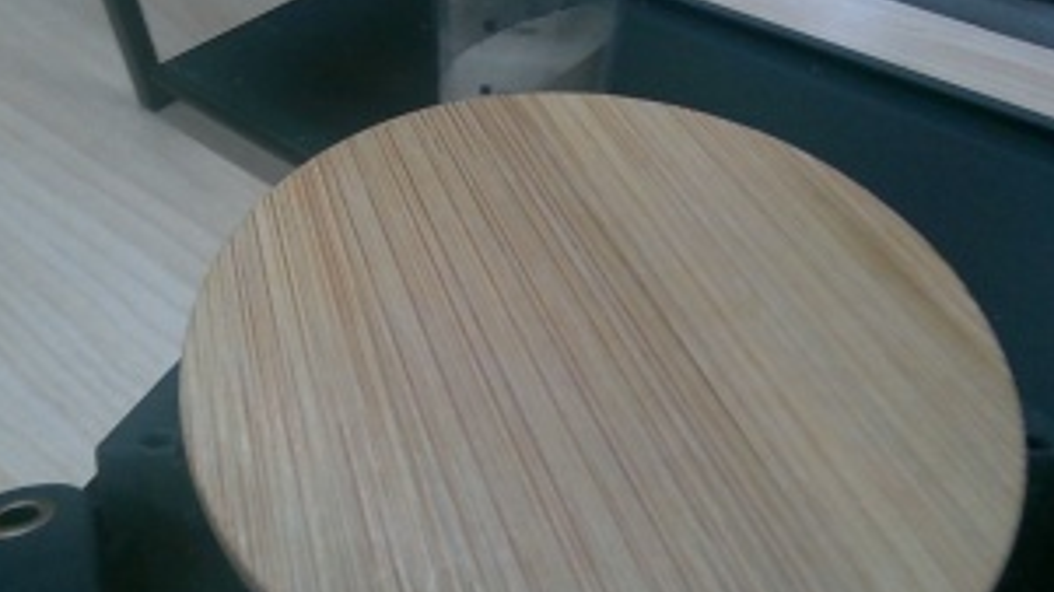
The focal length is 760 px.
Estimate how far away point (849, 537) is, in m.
0.062
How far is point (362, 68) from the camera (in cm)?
29.8
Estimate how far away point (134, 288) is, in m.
0.231
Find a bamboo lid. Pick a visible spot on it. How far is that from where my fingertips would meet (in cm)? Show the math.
Where the fingertips would meet: at (542, 345), depth ~ 11.2 cm
Bamboo lid: at (600, 408), depth ~ 7.0 cm
Ahead = object depth - fingertip depth = 7.0 - 11.2 = -4.2 cm
Right of the fingertips ~ 0.2 cm
Down from the fingertips ~ 0.3 cm
Distance = sqrt(ahead**2 + right**2 + down**2) = sqrt((-4.2)**2 + 0.2**2 + 0.3**2) = 4.2 cm
